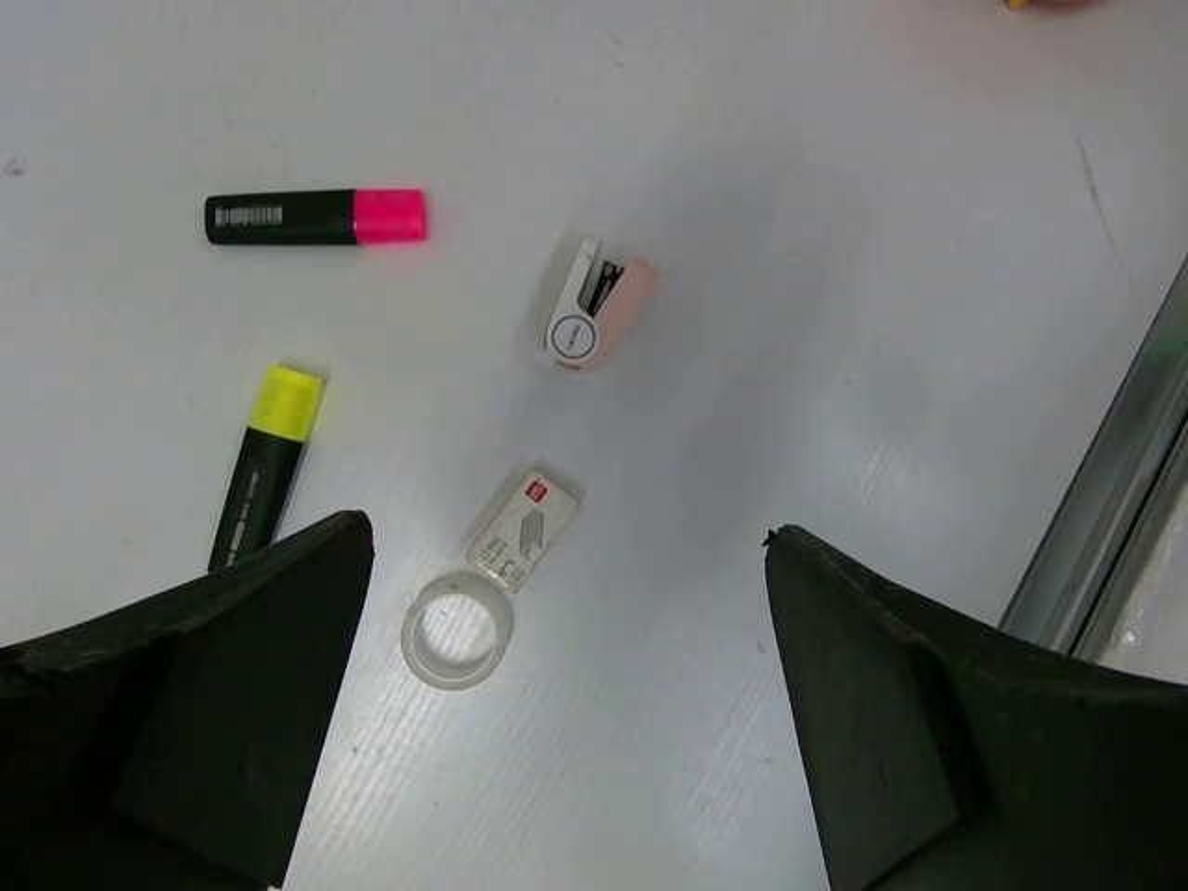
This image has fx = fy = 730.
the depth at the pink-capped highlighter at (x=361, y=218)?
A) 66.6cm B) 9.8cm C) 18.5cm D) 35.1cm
D)
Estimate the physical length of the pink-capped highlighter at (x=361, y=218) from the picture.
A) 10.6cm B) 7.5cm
A)
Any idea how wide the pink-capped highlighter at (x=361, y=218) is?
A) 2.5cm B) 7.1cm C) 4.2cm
A)
